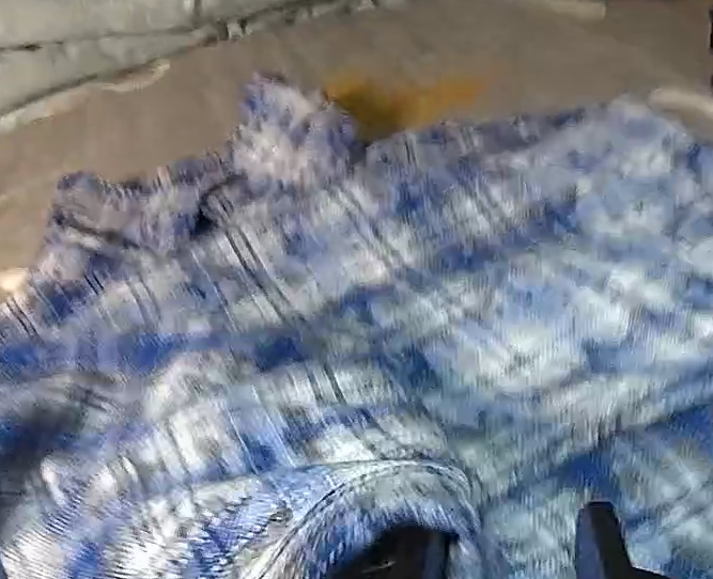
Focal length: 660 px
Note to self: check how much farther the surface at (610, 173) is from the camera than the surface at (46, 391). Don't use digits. Ten centimetres.
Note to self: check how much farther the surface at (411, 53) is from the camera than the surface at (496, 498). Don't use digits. Thirty-seven centimetres.
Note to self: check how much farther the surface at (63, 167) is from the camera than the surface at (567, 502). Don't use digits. Thirty-one centimetres.
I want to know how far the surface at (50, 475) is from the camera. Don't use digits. Nineteen centimetres.
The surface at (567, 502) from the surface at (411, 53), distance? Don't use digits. Forty-six centimetres.
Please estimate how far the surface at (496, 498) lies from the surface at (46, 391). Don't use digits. Seventeen centimetres.
